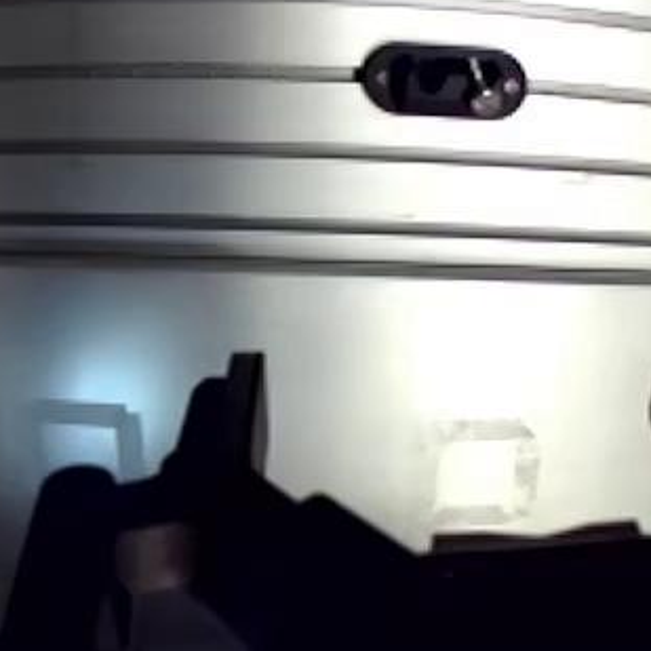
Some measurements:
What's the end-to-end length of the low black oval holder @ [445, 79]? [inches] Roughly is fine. 4 in
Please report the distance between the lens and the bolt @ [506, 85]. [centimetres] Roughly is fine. 49 cm
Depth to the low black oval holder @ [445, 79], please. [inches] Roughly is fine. 19 in
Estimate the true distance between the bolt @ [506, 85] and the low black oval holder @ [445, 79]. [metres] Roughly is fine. 0.04 m
